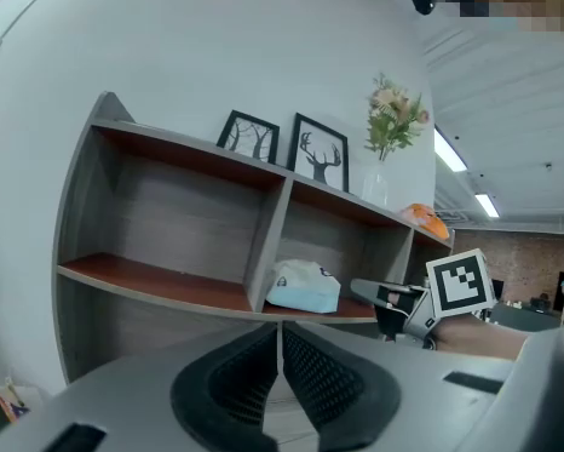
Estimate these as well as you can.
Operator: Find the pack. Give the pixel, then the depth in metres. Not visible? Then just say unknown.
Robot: [304, 287], 0.308m
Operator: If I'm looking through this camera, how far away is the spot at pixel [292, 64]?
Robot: 0.413m
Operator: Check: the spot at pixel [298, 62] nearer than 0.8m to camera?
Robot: yep
